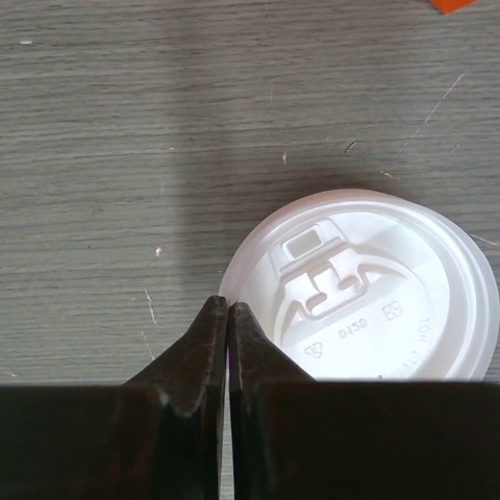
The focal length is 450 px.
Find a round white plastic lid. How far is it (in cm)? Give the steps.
Location: (359, 275)
Edge pixels: (222, 282), (496, 286)
Size in the image = √((496 − 222)² + (286 − 282)²) = 274 px
True size ≈ 8.9 cm
Depth = focal length × true size ÷ size in the image = 450 × 8.9 ÷ 274 = 14.6 cm
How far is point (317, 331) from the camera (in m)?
0.149
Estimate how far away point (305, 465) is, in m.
0.030
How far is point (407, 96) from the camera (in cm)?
16.4
